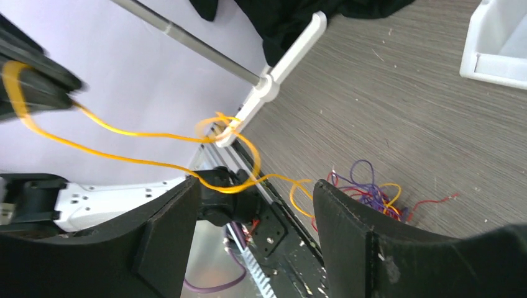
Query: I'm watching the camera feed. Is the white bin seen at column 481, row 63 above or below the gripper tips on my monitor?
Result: Above.
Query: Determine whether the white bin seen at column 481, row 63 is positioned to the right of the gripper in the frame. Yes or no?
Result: Yes.
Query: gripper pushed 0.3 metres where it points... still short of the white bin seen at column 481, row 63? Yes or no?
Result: No.
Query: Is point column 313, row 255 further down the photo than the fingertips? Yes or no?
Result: Yes.
